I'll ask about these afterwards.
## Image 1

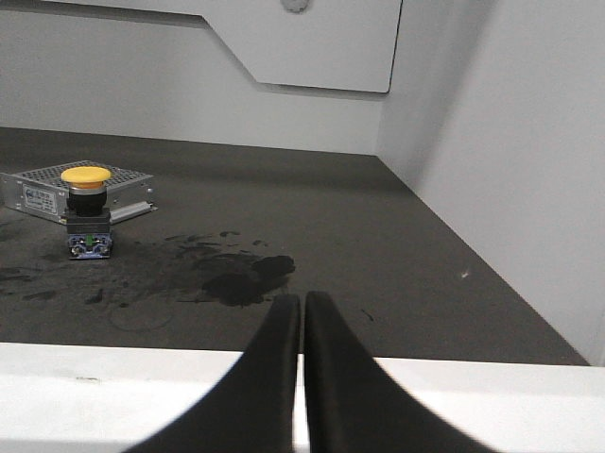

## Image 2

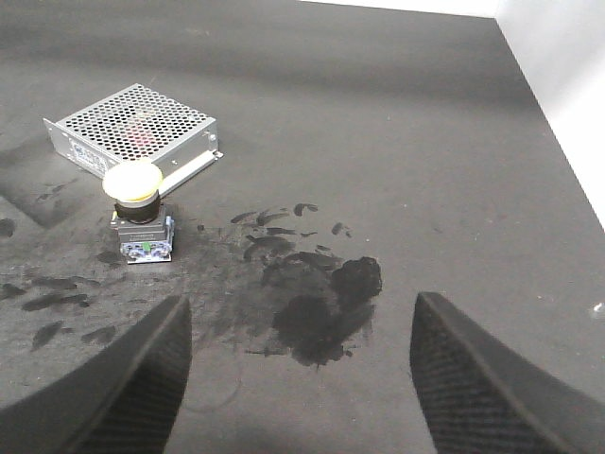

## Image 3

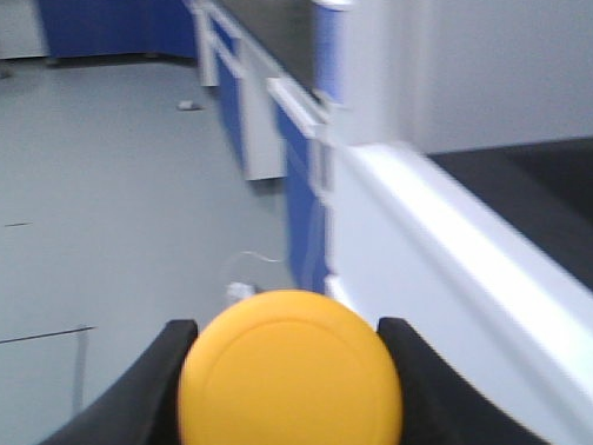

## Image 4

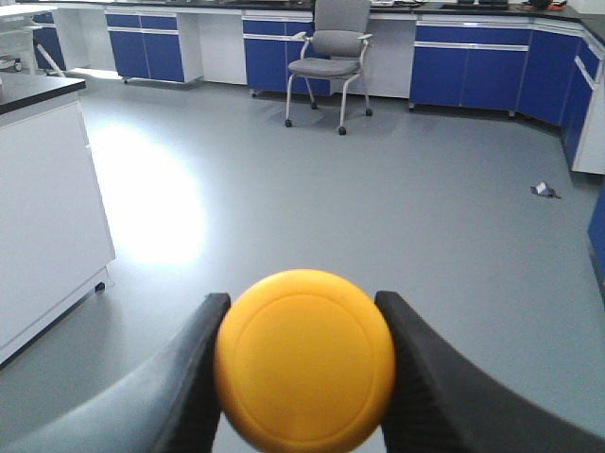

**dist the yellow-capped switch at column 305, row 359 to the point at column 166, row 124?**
Around 3749 mm.

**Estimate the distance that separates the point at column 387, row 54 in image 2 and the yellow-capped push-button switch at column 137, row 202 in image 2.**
Around 469 mm.

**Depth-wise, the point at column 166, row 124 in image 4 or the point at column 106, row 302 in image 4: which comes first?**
The point at column 106, row 302 in image 4.

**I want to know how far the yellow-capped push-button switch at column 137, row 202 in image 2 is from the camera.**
Around 321 mm.

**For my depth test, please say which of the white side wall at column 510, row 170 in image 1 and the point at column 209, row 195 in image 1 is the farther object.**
The point at column 209, row 195 in image 1.

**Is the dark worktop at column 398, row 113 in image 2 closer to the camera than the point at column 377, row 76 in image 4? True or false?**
True.

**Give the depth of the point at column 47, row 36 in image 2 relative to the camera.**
Around 644 mm.

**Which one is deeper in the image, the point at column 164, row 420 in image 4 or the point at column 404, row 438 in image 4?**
The point at column 404, row 438 in image 4.

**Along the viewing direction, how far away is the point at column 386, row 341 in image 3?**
Around 106 mm.

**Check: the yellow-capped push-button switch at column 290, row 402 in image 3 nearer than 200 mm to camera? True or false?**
True.

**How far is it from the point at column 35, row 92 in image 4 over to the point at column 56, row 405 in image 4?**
Around 917 mm.

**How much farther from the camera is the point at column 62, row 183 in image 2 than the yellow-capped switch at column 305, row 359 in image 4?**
333 mm.

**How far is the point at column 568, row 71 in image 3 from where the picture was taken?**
Around 764 mm.

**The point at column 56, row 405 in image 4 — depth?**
Around 1351 mm.

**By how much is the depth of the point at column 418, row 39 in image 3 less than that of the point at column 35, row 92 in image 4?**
716 mm.

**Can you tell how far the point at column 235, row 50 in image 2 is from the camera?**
Around 644 mm.

